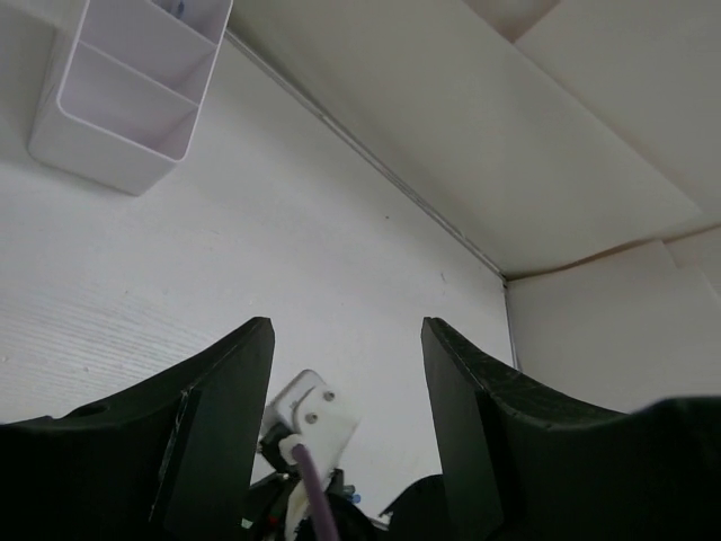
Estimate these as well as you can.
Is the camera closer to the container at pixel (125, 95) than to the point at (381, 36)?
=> yes
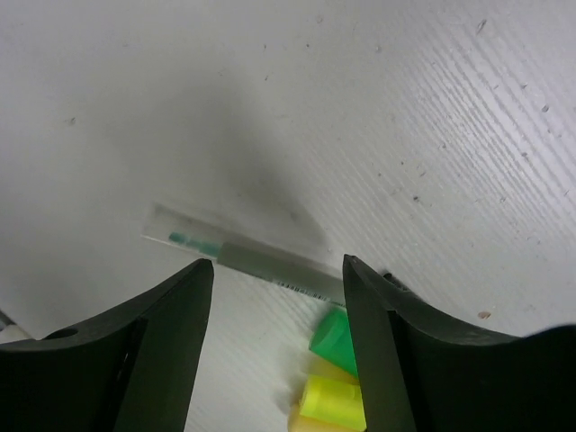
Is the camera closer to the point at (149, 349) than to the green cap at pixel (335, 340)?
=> yes
